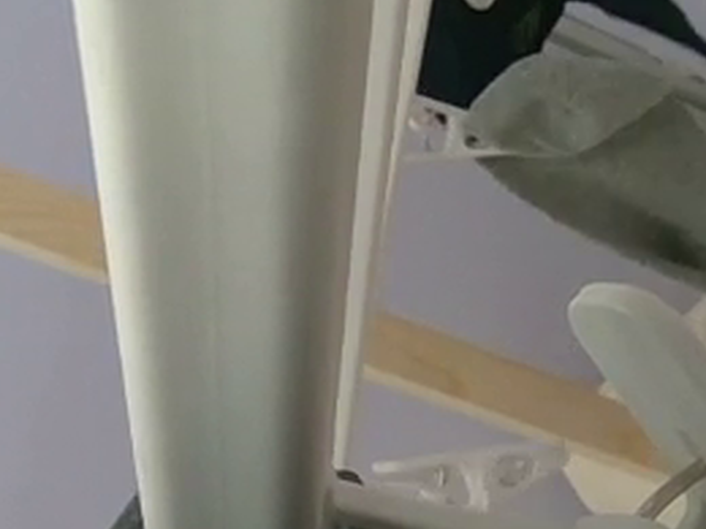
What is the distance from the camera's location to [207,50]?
64 millimetres

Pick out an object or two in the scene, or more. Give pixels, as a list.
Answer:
- grey sock (623,161)

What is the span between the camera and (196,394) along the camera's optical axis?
0.08 m

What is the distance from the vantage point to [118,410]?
0.68 metres

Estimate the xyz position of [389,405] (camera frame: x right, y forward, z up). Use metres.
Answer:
(0.022, 0.749, -0.091)

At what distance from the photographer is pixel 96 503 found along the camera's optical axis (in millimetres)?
668

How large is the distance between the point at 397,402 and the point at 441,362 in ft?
1.02

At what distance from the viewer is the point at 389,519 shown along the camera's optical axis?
12.6 centimetres

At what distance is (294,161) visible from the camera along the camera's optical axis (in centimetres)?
6.9

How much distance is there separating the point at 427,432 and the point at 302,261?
2.269ft

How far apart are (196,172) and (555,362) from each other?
0.75m

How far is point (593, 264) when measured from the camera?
32.24 inches

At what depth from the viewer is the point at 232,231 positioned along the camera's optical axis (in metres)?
0.07

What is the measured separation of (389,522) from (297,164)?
6.6 centimetres

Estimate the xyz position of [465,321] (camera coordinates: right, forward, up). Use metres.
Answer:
(0.073, 0.779, -0.038)
